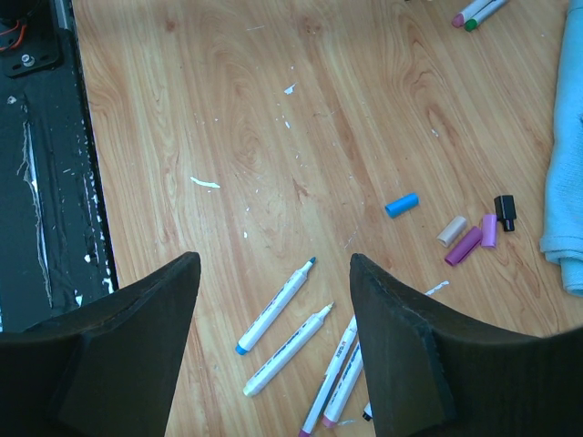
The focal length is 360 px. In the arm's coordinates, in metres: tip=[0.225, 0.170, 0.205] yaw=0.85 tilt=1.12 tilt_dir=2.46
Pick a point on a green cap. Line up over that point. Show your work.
Green cap: pixel (470, 25)
Where the gripper would land: (294, 287)
Error right in the picture ≈ 0.190 m
Error up in the picture ≈ 0.278 m
Picture right, in the arm's axes = (cos(yaw), sin(yaw)) = (cos(0.85), sin(0.85)) = (0.660, 0.751)
Picture up, in the arm's axes = (-sin(yaw), cos(yaw)) = (-0.751, 0.660)
Move = error right × picture right + error up × picture up = 0.190 × (0.660, 0.751) + 0.278 × (-0.751, 0.660) = (-0.083, 0.326) m
Target = tip + move = (0.225, 0.170) + (-0.083, 0.326) = (0.142, 0.496) m
Length of the move = √((-0.083)² + 0.326²) = 0.336 m
Lined up before the move (within 0.02 m)? 0.336 ≥ 0.02, so no
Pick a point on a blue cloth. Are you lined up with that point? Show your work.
Blue cloth: pixel (561, 241)
Where the gripper would land: (294, 287)
Error right in the picture ≈ 0.228 m
Error up in the picture ≈ 0.037 m
Picture right, in the arm's axes = (cos(yaw), sin(yaw)) = (cos(0.85), sin(0.85)) = (0.660, 0.751)
Picture up, in the arm's axes = (-sin(yaw), cos(yaw)) = (-0.751, 0.660)
Move = error right × picture right + error up × picture up = 0.228 × (0.660, 0.751) + 0.037 × (-0.751, 0.660) = (0.123, 0.196) m
Target = tip + move = (0.225, 0.170) + (0.123, 0.196) = (0.348, 0.366) m
Length of the move = √(0.123² + 0.196²) = 0.231 m
Lined up (within 0.02 m)? 0.231 ≥ 0.02, so no
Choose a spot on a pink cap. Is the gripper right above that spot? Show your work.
Pink cap: pixel (488, 222)
Where the gripper would land: (294, 287)
Error right in the picture ≈ 0.180 m
Error up in the picture ≈ 0.058 m
Picture right, in the arm's axes = (cos(yaw), sin(yaw)) = (cos(0.85), sin(0.85)) = (0.660, 0.751)
Picture up, in the arm's axes = (-sin(yaw), cos(yaw)) = (-0.751, 0.660)
Move = error right × picture right + error up × picture up = 0.180 × (0.660, 0.751) + 0.058 × (-0.751, 0.660) = (0.075, 0.173) m
Target = tip + move = (0.225, 0.170) + (0.075, 0.173) = (0.300, 0.343) m
Length of the move = √(0.075² + 0.173²) = 0.189 m
Lined up (within 0.02 m)? 0.189 ≥ 0.02, so no
